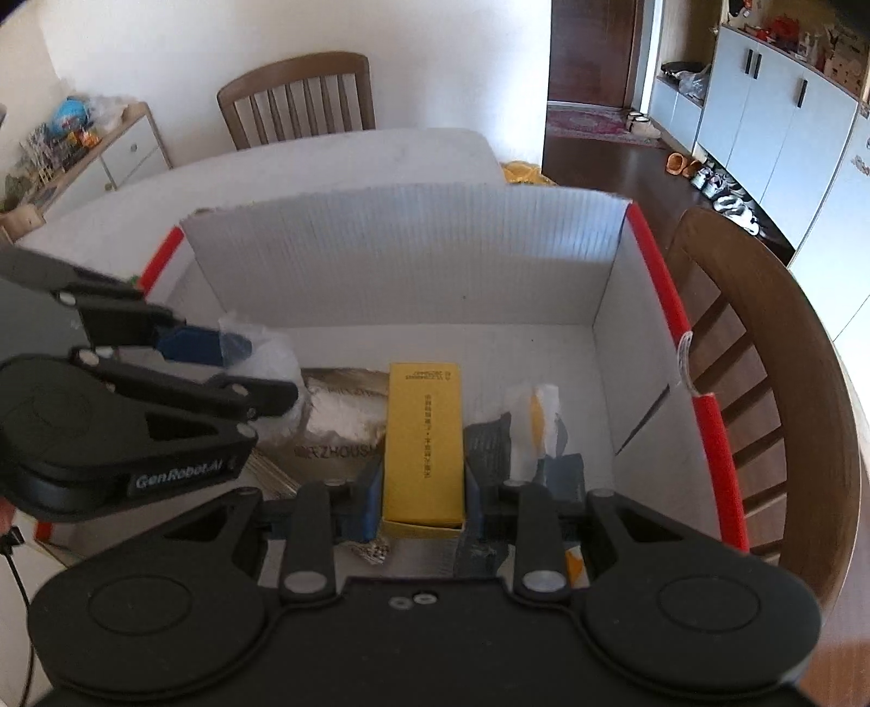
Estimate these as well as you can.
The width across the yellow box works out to 27 mm.
